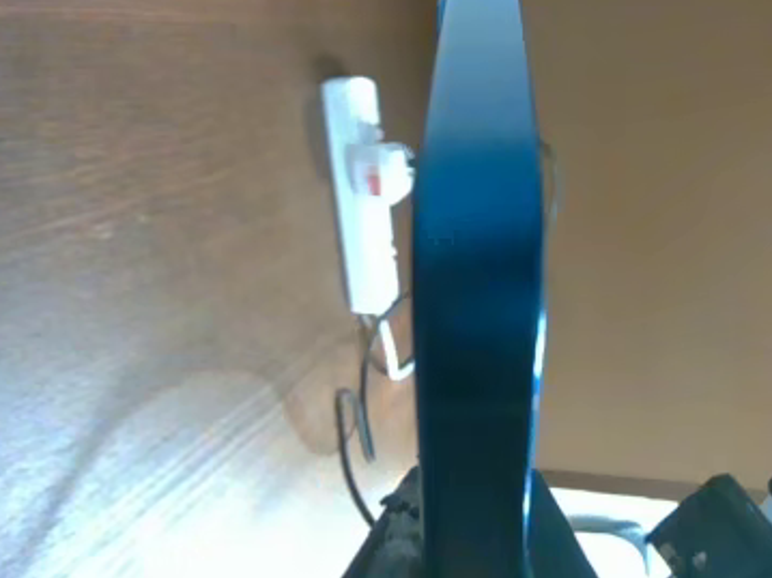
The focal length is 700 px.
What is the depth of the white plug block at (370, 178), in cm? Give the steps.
Physical size ≈ 20.7 cm
Edge pixels: (359, 78), (386, 310)
Size in pixels = sqrt((386 - 359)^2 + (310 - 78)^2) = 234 px
Depth = focal length * physical size / size in pixels = 700 * 20.7 / 234 = 61.9 cm
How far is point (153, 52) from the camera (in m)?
0.388
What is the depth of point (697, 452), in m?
0.982
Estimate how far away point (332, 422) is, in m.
0.583
